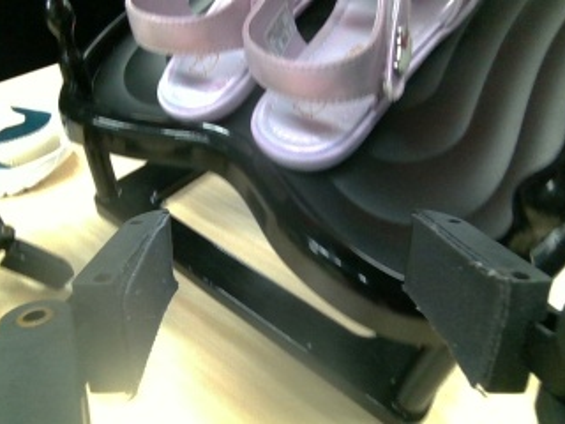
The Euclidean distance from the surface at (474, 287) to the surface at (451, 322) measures 1.2 cm.
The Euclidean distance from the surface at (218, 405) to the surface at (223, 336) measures 3.9 cm.
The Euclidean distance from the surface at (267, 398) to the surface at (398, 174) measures 13.4 cm.
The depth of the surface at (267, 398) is 20.3 cm.
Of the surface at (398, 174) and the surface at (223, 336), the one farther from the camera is the surface at (223, 336).
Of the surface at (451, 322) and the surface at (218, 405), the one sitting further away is the surface at (218, 405).
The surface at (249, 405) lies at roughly 20.0 cm from the camera.
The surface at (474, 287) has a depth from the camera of 7.7 cm.
